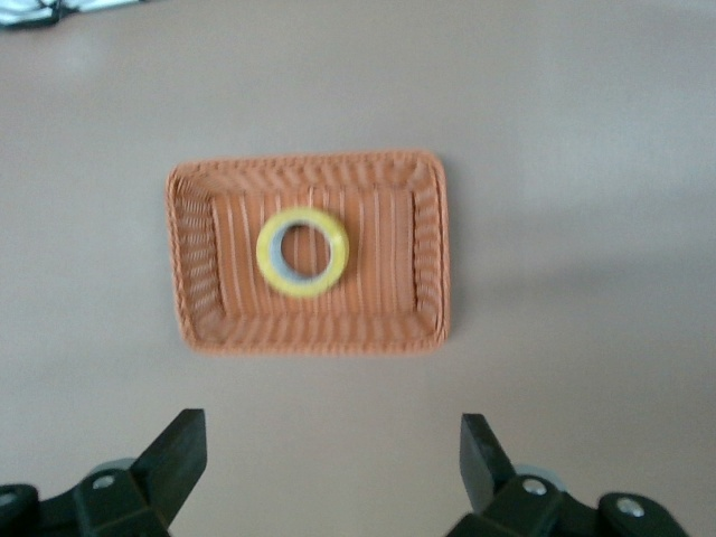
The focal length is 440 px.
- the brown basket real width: 244 millimetres
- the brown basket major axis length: 344 millimetres
